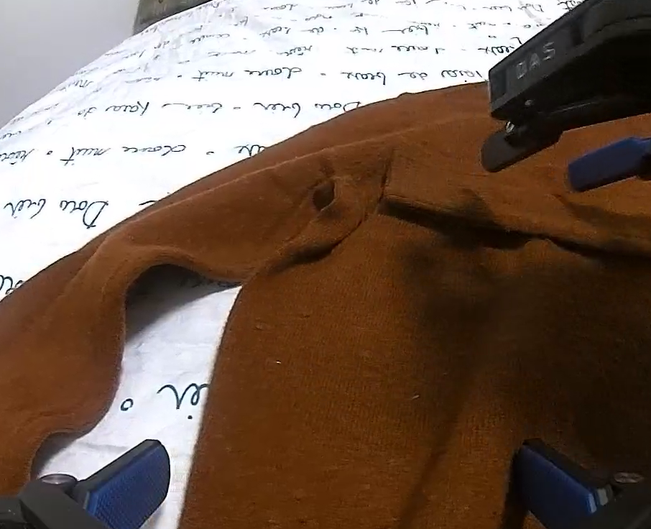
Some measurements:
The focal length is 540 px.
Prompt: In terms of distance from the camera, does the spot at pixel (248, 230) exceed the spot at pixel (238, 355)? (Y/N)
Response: Y

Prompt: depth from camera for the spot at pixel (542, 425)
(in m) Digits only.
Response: 0.148

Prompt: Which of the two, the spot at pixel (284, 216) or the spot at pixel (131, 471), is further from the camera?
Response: spot at pixel (284, 216)

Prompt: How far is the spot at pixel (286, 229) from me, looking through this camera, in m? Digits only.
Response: 0.241

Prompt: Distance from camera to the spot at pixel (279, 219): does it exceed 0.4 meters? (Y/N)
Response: N

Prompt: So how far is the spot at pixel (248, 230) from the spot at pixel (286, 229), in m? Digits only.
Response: 0.017

